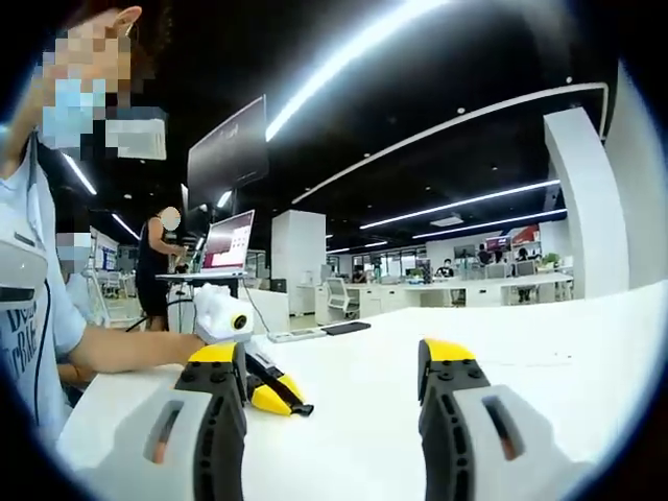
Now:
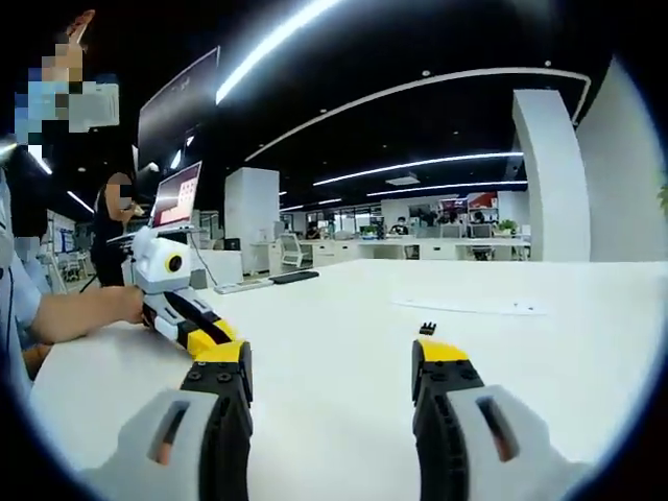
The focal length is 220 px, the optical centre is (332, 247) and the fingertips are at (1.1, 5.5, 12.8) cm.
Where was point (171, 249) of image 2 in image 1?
[236, 309]
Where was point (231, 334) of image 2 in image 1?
[294, 389]
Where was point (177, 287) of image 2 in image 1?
[240, 341]
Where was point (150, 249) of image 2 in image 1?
[214, 306]
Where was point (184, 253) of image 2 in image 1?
[248, 312]
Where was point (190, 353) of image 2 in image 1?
[255, 405]
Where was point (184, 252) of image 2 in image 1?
[248, 311]
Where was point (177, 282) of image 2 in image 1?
[241, 337]
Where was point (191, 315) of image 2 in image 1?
[256, 371]
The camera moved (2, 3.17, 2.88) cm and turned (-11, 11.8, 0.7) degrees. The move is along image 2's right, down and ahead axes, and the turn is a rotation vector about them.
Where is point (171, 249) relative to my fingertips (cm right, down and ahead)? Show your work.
Same point in image 1: (236, 309)
Lens distortion: too large to triangulate
Depth ≈ 21.5 cm
Right of the camera ≈ -19.6 cm
Down from the camera ≈ 0.3 cm
Offset = (right, down, depth) - fingertips = (-19.6, 0.3, 21.5) - (1.1, 5.5, 12.8) = (-20.7, -5.2, 8.7) cm
Is that point where the fingertips would close? no
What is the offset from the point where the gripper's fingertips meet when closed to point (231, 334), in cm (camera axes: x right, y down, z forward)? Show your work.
Same point in image 1: (294, 389)
Lens distortion: too large to triangulate
Depth ≈ 21.8 cm
Right of the camera ≈ -11.6 cm
Down from the camera ≈ 9.9 cm
Offset = (right, down, depth) - fingertips = (-11.6, 9.9, 21.8) - (1.1, 5.5, 12.8) = (-12.7, 4.4, 9.0) cm
Is that point where the fingertips would close? no
